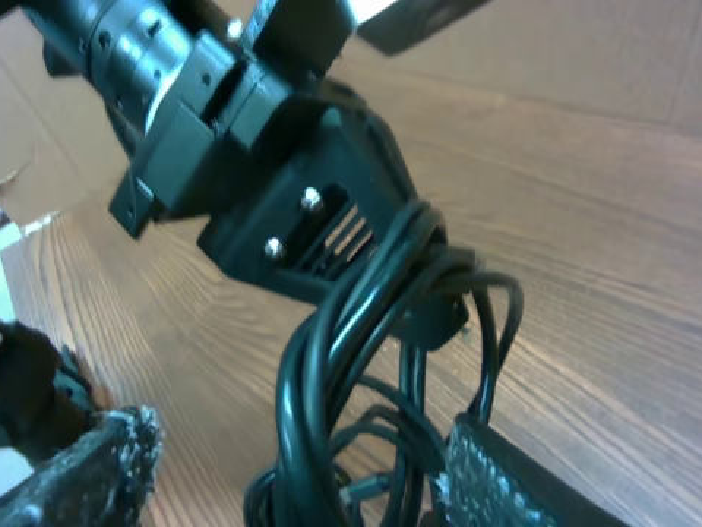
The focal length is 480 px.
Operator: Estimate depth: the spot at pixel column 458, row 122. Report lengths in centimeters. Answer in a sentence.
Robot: The estimated depth of the spot at pixel column 458, row 122 from the camera is 76.0 cm.
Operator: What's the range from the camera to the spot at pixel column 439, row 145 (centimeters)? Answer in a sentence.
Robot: The estimated depth of the spot at pixel column 439, row 145 from the camera is 72.6 cm.
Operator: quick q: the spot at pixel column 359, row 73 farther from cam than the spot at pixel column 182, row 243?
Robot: Yep.
